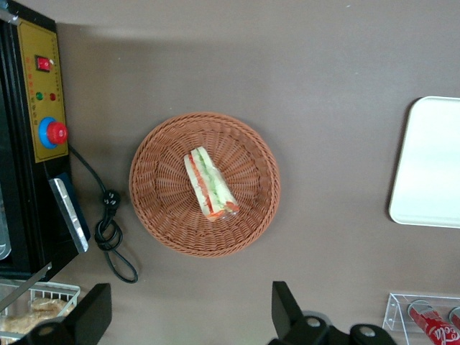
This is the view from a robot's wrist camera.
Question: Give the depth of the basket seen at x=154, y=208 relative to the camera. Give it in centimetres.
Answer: 58.4

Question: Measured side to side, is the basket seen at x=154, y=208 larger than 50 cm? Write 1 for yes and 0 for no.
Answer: 0

